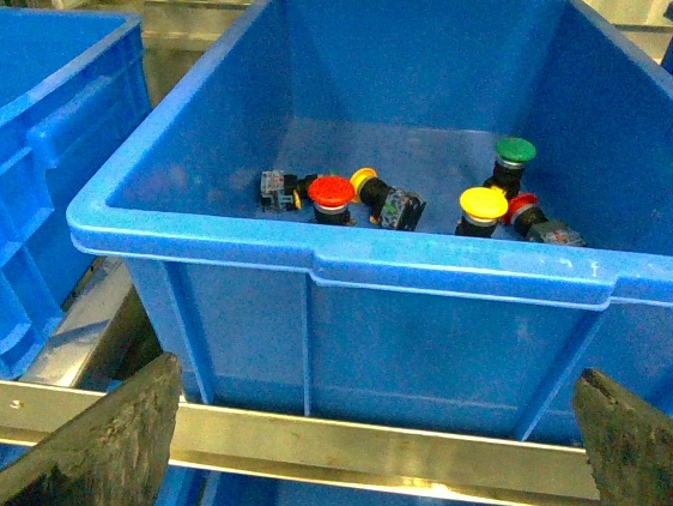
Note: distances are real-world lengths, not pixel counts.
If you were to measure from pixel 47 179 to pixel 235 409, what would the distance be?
216 millimetres

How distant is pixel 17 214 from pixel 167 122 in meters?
0.130

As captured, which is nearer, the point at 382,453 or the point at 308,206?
the point at 382,453

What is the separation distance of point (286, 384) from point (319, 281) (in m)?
0.111

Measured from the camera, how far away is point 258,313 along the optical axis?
0.239 m

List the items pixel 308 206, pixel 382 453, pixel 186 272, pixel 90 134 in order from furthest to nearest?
pixel 308 206
pixel 90 134
pixel 382 453
pixel 186 272

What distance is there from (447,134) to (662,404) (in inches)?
18.02

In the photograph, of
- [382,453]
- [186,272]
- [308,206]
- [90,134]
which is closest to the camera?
[186,272]

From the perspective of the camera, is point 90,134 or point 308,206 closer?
point 90,134

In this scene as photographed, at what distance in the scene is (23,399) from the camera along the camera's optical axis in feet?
0.961

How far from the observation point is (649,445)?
0.078 m

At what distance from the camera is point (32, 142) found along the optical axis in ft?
1.053

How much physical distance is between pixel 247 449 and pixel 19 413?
5.90 inches

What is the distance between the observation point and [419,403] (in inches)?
11.03

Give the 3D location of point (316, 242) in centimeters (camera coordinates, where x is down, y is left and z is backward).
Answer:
(-0.4, 0.8, -19.5)

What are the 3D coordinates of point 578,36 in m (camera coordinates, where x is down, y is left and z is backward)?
(-0.224, -0.252, -0.503)

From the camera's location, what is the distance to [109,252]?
20.6 cm

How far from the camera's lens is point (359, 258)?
7.45 inches

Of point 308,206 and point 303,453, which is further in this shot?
point 308,206

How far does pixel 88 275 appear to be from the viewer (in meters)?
0.400

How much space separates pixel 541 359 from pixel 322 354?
112mm

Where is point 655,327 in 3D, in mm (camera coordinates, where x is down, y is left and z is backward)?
(35, -150, -223)

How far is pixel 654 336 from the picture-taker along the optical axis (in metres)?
0.226
